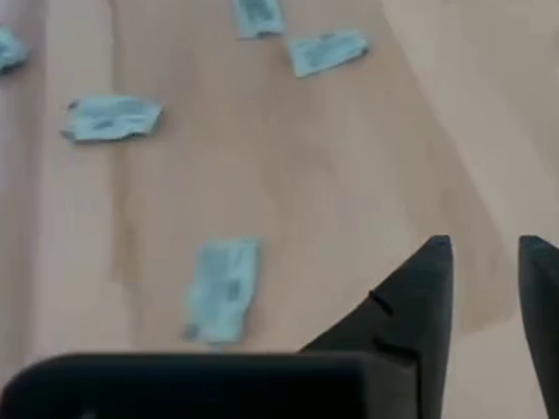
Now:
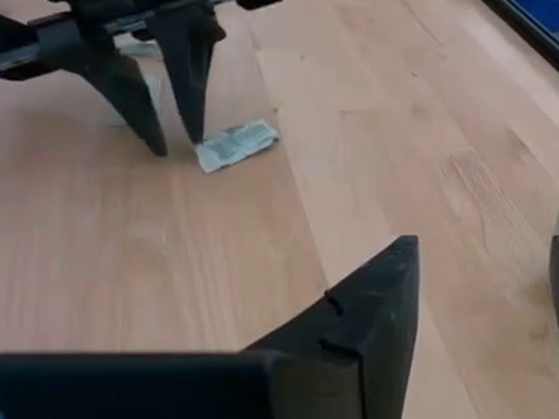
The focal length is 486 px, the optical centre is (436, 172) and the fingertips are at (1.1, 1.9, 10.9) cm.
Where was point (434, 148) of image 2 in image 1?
[537, 24]
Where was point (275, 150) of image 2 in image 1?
[368, 58]
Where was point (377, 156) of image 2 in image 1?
[483, 38]
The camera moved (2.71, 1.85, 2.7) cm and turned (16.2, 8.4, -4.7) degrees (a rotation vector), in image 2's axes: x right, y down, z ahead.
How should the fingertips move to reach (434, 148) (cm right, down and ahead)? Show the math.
In image 1: (537, 24)
Lens distortion: small
Without the rotation = (537, 24) rotated by (-16.2, -8.4, 4.7) degrees = (467, 173)
Disparity in x = 467 - 434 = 33 px
Pixels from centre = 467 - 436 = 31 px
Depth = (focal length * move right - pixels from centre * move ahead) / disparity = (486 * 2.71 - 31 * 2.7) / 33 = (1317.06 - 83.7) / 33 = 1233.36 / 33 = 37.4 cm
Right of the camera = (x - centre x) * depth / focal length = (434 - 436) * 37.4 / 486 = -0.2 cm
Down from the camera = (y - centre y) * depth / focal length = (148 - 172) * 37.4 / 486 = -1.8 cm
From the fingertips = (right, down, depth) - fingertips = (-0.2, -1.8, 37.4) - (1.1, 1.9, 10.9) = (-1.3, -3.7, 26.5) cm
Between the fingers? no
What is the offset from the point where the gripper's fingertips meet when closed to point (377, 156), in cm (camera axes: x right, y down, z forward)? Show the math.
In image 1: (483, 38)
Lens distortion: small
Without the rotation = (483, 38) rotated by (-16.2, -8.4, 4.7) degrees = (416, 180)
Disparity in x = 416 - 377 = 39 px
Pixels from centre = 416 - 436 = -20 px
Depth = (focal length * move right - pixels from centre * move ahead) / disparity = (486 * 2.71 - (-20) * 2.7) / 39 = (1317.06 - (-54)) / 39 = 1371.06 / 39 = 35.2 cm
Right of the camera = (x - centre x) * depth / focal length = (377 - 436) * 35.2 / 486 = -4.3 cm
Down from the camera = (y - centre y) * depth / focal length = (156 - 172) * 35.2 / 486 = -1.2 cm
From the fingertips = (right, down, depth) - fingertips = (-4.3, -1.2, 35.2) - (1.1, 1.9, 10.9) = (-5.4, -3.1, 24.3) cm
Between the fingers? no
